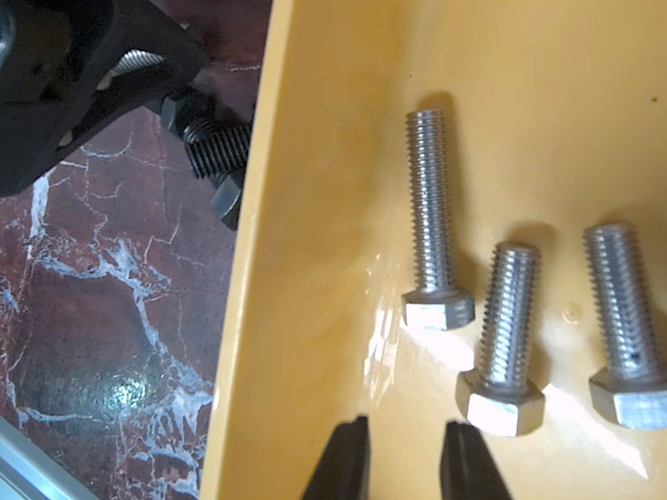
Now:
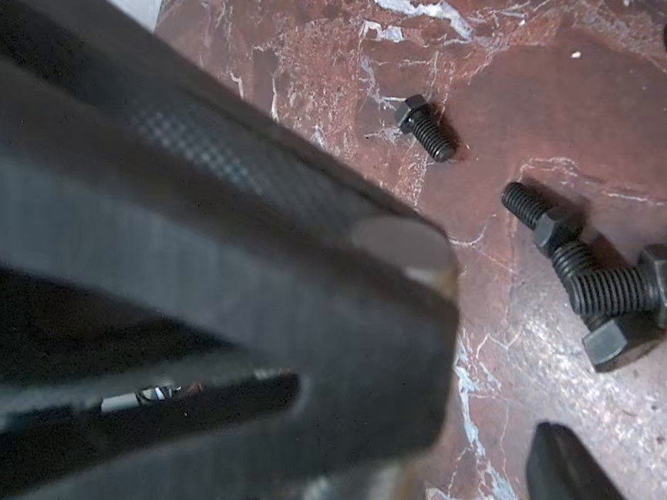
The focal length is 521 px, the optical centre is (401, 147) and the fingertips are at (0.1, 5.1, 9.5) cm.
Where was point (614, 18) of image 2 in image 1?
out of view
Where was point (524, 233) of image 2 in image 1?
[161, 124]
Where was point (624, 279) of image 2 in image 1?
[238, 135]
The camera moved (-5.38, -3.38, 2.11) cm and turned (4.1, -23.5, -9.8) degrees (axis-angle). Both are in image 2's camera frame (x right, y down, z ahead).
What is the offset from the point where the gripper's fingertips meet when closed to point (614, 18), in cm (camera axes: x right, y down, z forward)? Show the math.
Same point in image 1: out of view, so can't triangulate
Depth by eye: about 20.2 cm
Right of the camera: about 8.3 cm
Down from the camera: about -4.7 cm
Offset = (right, down, depth) - fingertips = (8.3, -4.7, 20.2) - (0.1, 5.1, 9.5) = (8.2, -9.8, 10.7) cm
Would the fingertips close on that exact spot? no
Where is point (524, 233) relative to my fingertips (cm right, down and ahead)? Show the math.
Same point in image 1: (161, 124)
Lens distortion: small
Corrected for the turn = (161, 124) rotated by (-4.1, 23.5, 9.8) degrees = (393, 143)
Disparity in x = 393 - 524 = -131 px
Pixels from centre = 393 - 401 = -8 px
Depth = (focal length * move right - pixels from centre * move ahead) / disparity = (521 * (-5.38) - (-8) * 2.11) / (-131) = (-2802.98 - (-16.88)) / (-131) = -2786.1 / (-131) = 21.3 cm
Right of the camera: about 5.0 cm
Down from the camera: about 3.3 cm
Offset = (right, down, depth) - fingertips = (5.0, 3.3, 21.3) - (0.1, 5.1, 9.5) = (4.9, -1.8, 11.8) cm
Would the fingertips close on that exact spot? no
